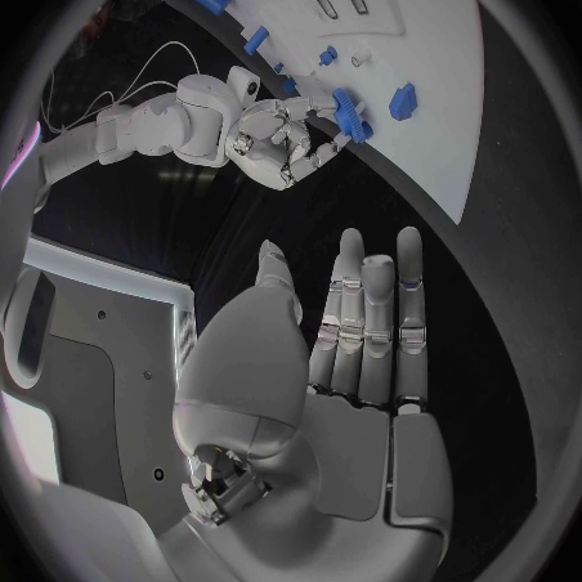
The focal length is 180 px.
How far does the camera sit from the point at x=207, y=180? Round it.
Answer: ~116 centimetres.
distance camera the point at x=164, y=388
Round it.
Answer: ~124 centimetres.
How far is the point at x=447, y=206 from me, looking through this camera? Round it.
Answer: ~15 centimetres.
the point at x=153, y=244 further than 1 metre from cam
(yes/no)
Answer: Yes.
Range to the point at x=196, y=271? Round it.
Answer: ~180 centimetres.
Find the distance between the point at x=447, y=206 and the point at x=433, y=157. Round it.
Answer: ~6 centimetres.
